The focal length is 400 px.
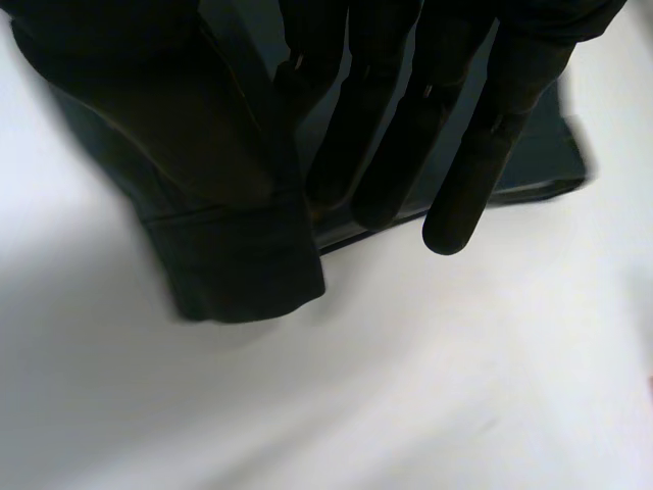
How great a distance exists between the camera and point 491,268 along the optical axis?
0.280 m

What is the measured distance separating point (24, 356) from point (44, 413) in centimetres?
2.3

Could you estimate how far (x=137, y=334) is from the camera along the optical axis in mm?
175

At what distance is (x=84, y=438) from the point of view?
15.5cm

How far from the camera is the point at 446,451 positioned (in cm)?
22.1

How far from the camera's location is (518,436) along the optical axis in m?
0.247

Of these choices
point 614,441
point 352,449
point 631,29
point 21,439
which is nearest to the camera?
point 21,439

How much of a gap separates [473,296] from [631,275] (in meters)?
0.200

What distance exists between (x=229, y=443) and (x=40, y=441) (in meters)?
0.071

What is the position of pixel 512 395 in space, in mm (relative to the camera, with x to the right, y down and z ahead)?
(121, 98, 254)

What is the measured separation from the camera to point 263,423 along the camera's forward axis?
7.26 inches

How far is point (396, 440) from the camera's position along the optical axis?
8.27 inches

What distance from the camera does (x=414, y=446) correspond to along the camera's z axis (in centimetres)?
21.3

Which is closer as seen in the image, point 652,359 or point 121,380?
point 121,380

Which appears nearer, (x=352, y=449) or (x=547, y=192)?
(x=352, y=449)

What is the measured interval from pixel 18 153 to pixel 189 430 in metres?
0.140

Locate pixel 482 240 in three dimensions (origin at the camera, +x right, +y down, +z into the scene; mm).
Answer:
(113, -1, 284)
